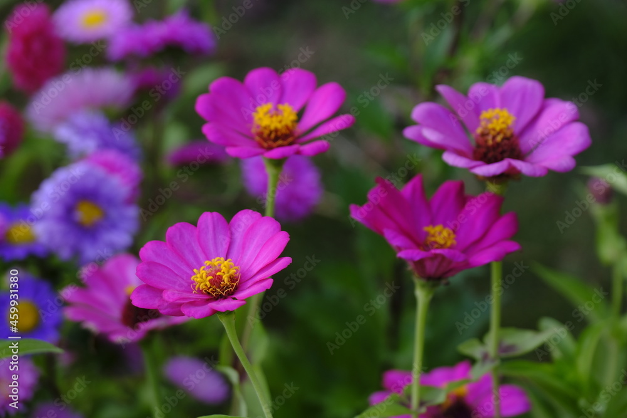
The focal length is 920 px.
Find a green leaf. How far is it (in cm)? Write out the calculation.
Location: (575, 292)
Edge pixels: (533, 263), (608, 314)
Span in the image = √((608 - 533)² + (314 - 263)²) = 91 px
Physical span ≈ 4.0 cm
Depth = focal length × physical span / span in the image = 920 × 4.0 / 91 = 40.4 cm
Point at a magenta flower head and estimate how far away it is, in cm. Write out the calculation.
Location: (502, 129)
Edge pixels: (405, 128), (589, 136)
Span in the image = √((589 - 405)² + (136 - 128)²) = 184 px
Physical span ≈ 6.6 cm
Depth = focal length × physical span / span in the image = 920 × 6.6 / 184 = 33.0 cm
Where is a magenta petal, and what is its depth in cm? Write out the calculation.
Location: (522, 99)
Edge pixels: (521, 131), (522, 77)
Span in the image = √((522 - 521)² + (131 - 77)²) = 54 px
Physical span ≈ 2.0 cm
Depth = focal length × physical span / span in the image = 920 × 2.0 / 54 = 34.1 cm
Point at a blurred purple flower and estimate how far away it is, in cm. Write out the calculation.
Location: (79, 96)
Edge pixels: (26, 112), (130, 79)
Span in the image = √((130 - 26)² + (112 - 79)²) = 109 px
Physical span ≈ 6.1 cm
Depth = focal length × physical span / span in the image = 920 × 6.1 / 109 = 51.5 cm
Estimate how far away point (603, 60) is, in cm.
68.4
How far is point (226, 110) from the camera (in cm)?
34.9
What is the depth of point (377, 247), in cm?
47.7
